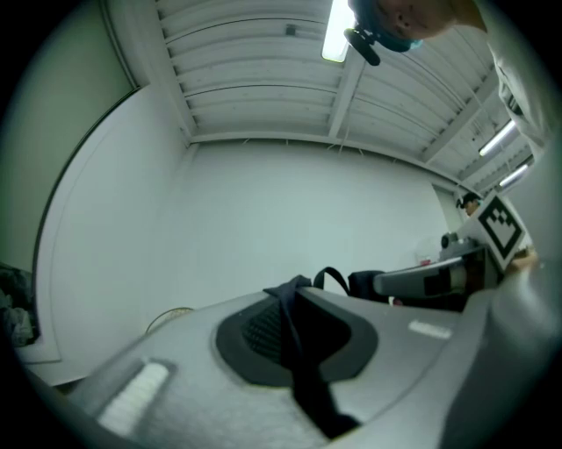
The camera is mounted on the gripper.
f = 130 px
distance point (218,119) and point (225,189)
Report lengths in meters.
Point (225,189) lies at a distance from point (218,119) of about 1.12 m.
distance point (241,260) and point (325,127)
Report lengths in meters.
Point (325,127) lies at a distance from point (241,260) of about 1.98 m.
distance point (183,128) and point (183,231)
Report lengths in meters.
Point (183,231) lies at a distance from point (183,128) of about 1.46 m.
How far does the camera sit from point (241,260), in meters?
Point (241,260) lies at roughly 1.15 m from the camera.
